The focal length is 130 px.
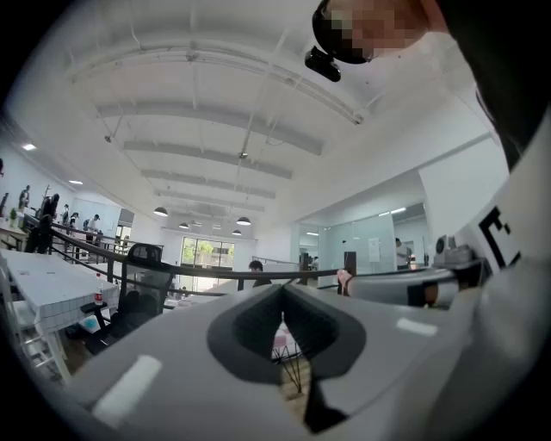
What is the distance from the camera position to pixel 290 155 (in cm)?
322.3

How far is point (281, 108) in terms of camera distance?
1.888m

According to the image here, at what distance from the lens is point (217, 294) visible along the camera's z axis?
107.3 centimetres

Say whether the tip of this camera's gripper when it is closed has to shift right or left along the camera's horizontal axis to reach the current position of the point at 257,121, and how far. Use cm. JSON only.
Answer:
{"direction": "left", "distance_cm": 41.0}

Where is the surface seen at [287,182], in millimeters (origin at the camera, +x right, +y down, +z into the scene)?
(345, -1320, 4444)

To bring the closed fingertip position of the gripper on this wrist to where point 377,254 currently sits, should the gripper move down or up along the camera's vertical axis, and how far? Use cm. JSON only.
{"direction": "down", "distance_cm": 91.2}

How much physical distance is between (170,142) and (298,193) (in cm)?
388.1

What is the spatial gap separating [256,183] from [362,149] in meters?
3.567

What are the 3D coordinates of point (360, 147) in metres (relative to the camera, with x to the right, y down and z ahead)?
(1.454, -1.278, 1.906)

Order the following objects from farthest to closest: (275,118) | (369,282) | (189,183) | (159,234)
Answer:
(159,234), (189,183), (275,118), (369,282)

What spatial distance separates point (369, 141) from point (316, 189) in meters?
1.589

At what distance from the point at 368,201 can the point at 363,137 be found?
4.294 ft

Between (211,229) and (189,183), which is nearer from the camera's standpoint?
(189,183)

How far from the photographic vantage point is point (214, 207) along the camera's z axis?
19.503 ft

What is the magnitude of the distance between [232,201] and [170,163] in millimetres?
2990

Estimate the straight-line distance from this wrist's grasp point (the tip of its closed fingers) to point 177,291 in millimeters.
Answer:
1379

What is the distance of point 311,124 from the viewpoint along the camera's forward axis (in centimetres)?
217.8

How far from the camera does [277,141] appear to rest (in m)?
2.707

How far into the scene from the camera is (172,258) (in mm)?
5190

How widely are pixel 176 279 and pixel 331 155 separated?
8.656 metres

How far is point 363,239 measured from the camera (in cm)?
351.0

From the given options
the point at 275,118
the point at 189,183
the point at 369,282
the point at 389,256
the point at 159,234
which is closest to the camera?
the point at 369,282

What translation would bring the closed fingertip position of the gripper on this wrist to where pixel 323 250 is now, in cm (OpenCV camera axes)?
(169.6, 109.9, 458.4)

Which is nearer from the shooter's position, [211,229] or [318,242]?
[318,242]

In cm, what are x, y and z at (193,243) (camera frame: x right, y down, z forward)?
(-399.2, 111.2, 544.2)

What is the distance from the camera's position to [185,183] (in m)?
4.210

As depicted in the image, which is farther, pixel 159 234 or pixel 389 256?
pixel 159 234
